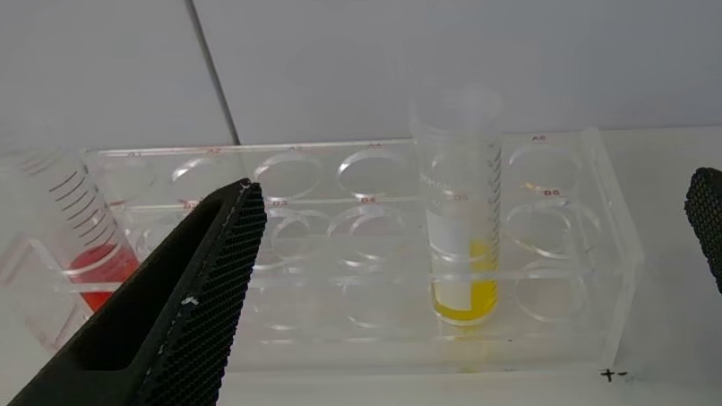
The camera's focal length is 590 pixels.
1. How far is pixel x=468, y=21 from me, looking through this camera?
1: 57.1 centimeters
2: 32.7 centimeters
2
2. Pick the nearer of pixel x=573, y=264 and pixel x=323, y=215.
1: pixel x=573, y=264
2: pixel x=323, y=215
1
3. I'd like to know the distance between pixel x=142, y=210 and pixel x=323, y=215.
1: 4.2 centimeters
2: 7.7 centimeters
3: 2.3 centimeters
2
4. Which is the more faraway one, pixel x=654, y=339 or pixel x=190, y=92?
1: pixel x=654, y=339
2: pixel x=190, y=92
2
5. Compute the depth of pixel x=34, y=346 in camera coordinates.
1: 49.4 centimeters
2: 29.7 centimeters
2
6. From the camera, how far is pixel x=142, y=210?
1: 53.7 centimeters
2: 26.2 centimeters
2
